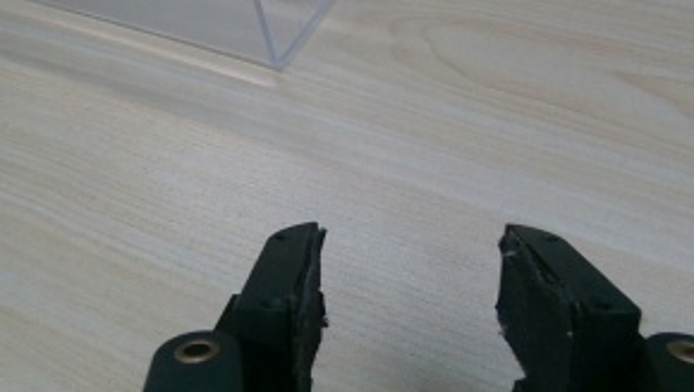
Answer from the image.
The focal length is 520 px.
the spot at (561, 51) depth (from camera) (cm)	19.3
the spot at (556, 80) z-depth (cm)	18.5
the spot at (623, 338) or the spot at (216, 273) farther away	spot at (216, 273)
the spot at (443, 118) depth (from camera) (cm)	18.1
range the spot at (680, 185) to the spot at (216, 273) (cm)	14.4
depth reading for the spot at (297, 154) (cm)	17.8
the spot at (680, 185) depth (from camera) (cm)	15.6
